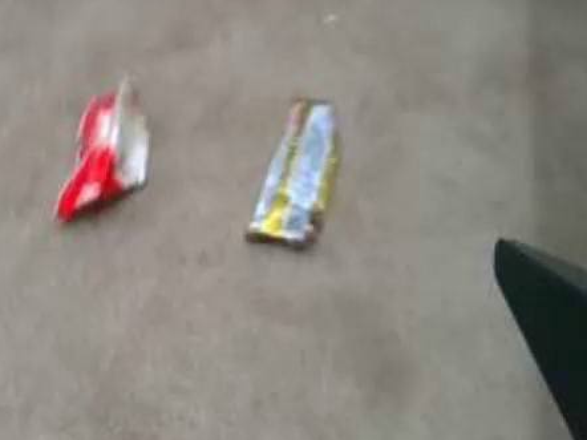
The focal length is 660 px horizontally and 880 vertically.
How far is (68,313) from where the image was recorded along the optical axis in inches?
24.82

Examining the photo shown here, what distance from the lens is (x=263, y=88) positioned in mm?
864

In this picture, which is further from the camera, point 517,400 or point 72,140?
point 72,140

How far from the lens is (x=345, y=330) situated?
63.4 cm

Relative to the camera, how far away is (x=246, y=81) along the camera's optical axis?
2.861 ft

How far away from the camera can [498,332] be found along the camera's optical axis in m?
0.641

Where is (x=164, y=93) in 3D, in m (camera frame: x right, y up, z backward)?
(-0.172, 0.125, -0.853)

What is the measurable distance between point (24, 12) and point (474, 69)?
0.663 m

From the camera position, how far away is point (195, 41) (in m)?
0.929

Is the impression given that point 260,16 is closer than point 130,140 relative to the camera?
No

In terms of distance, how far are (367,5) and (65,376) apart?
62.0 centimetres

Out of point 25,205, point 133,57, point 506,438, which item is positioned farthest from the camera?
point 133,57

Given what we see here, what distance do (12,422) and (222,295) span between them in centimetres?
21.7

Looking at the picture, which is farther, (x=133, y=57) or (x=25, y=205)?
(x=133, y=57)

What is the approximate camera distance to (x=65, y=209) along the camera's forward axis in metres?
0.687

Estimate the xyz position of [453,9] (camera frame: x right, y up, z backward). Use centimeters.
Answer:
(22.5, 22.7, -98.9)

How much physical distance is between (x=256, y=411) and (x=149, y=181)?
0.272 metres

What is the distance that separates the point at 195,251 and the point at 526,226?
344 millimetres

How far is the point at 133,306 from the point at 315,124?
0.943 feet

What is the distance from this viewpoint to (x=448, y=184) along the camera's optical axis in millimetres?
763

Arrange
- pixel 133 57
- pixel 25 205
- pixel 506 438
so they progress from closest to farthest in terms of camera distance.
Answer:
pixel 506 438
pixel 25 205
pixel 133 57

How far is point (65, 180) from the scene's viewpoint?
0.746 m

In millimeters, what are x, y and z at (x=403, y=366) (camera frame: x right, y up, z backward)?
(95, -98, -613)
